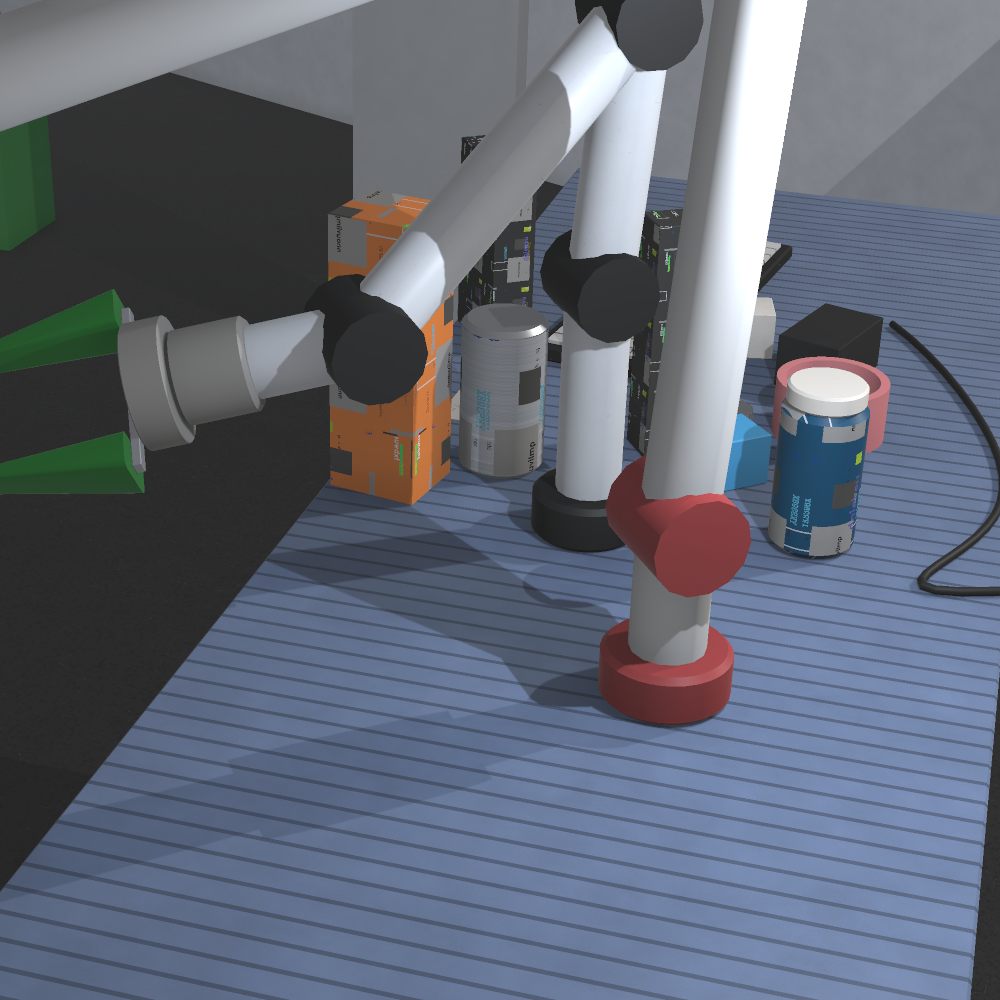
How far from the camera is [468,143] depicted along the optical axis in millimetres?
1697

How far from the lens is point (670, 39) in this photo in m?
1.251

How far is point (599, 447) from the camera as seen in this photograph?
54.46 inches

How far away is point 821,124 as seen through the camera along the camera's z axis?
14.782ft

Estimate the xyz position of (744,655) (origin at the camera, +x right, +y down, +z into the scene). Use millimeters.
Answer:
(161, 102, 1288)

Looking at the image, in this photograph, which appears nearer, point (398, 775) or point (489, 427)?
point (398, 775)

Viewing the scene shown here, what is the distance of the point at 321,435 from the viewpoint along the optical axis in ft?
12.136

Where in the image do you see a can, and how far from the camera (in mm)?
(503, 390), 1469 mm

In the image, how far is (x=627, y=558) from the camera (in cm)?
140.1

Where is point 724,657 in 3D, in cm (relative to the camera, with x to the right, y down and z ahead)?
(14.0, 9.8, 121.9)

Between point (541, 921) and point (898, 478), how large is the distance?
24.24 inches

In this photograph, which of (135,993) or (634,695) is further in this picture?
(634,695)

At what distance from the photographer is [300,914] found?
1.042 meters

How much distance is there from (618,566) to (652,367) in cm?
19.5

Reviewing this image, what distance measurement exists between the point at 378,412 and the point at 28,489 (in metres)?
0.316

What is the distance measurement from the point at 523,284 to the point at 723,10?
2.202 ft

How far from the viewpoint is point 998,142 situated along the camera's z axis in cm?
423.3

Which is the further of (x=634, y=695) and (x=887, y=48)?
(x=887, y=48)
